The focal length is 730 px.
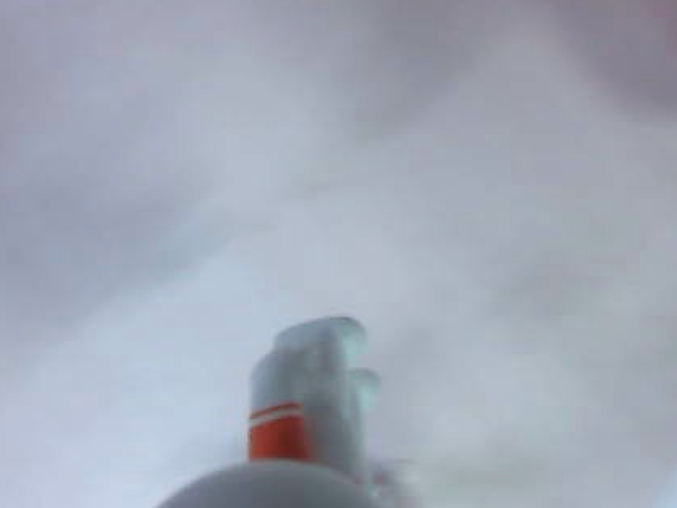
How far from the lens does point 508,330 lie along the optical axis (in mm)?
209

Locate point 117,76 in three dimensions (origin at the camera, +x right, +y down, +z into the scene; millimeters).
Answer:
(-53, -43, 187)

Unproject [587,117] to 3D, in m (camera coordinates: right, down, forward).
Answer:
(0.067, -0.037, 0.196)

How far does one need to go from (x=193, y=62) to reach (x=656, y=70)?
120mm

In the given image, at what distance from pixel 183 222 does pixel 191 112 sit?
2.8cm

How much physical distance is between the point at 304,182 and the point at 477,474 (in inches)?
4.07

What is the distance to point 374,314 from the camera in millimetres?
206

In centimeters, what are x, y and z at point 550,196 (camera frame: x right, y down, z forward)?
(5.8, -1.6, 20.1)

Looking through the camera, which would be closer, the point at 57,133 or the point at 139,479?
the point at 57,133

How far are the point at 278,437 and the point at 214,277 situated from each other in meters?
0.096

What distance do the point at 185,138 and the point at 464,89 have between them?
0.073 m

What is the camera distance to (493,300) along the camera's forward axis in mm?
207

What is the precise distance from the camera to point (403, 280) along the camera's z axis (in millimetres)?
204

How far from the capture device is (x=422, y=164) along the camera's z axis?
197 mm

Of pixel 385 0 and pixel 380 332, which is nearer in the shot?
pixel 385 0

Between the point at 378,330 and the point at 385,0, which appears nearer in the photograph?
the point at 385,0

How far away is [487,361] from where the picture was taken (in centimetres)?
21.1

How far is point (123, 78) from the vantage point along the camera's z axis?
0.614ft

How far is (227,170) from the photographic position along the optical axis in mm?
194

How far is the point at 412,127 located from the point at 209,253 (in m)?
0.063

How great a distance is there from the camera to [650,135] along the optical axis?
199mm
